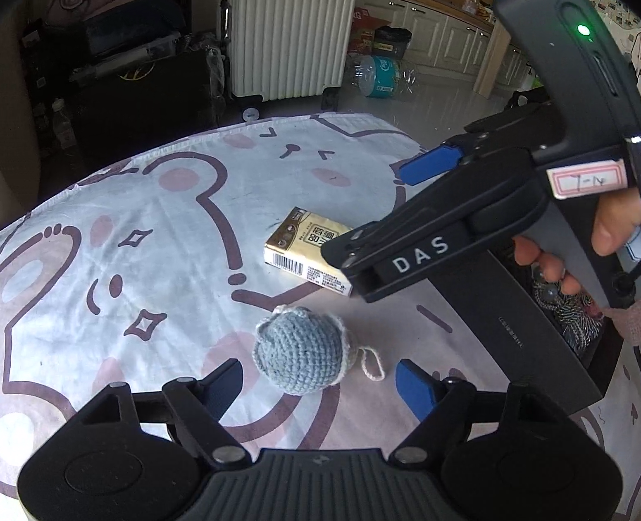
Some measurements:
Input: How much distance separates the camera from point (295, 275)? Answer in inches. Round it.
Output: 10 in
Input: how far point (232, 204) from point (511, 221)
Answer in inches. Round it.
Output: 10 in
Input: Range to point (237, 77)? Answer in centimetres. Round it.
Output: 71 cm
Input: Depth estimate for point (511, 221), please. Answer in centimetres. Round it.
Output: 10 cm
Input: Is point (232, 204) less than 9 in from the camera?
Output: no
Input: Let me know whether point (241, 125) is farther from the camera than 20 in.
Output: no
